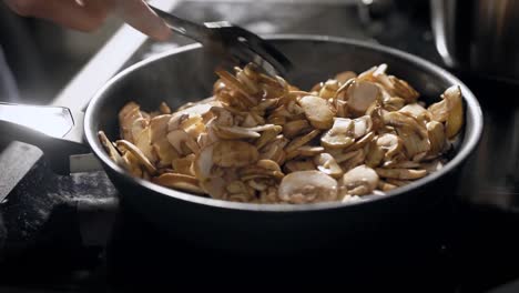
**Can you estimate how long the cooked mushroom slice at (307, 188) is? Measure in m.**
0.039

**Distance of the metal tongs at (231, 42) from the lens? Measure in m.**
0.789

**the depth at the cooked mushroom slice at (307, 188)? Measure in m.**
0.686

